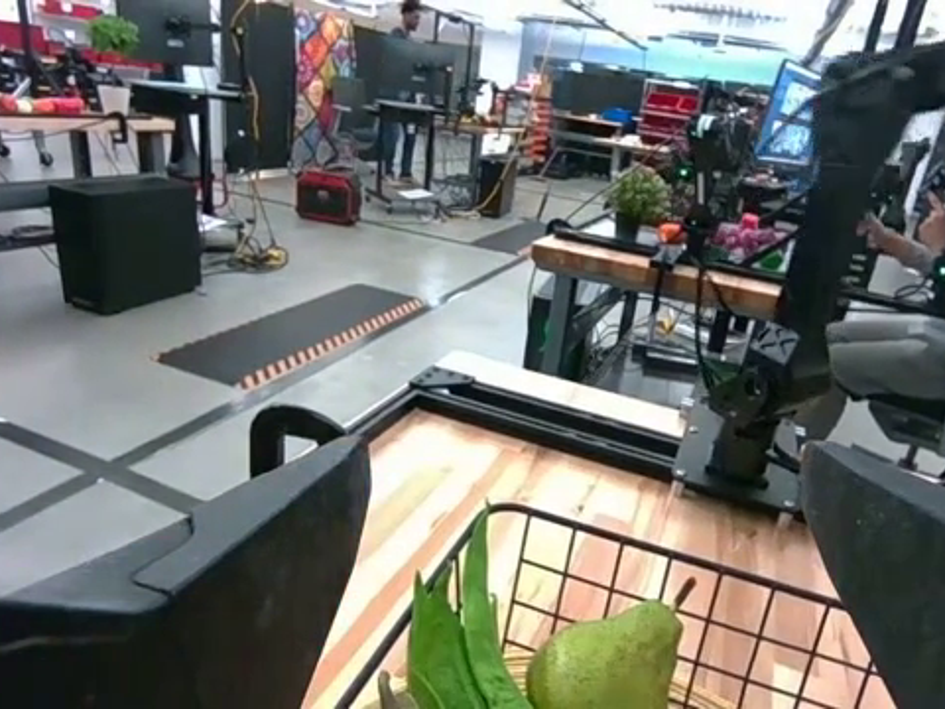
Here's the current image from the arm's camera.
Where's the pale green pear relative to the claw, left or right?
right
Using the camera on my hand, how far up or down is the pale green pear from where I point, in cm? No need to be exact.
down: 21
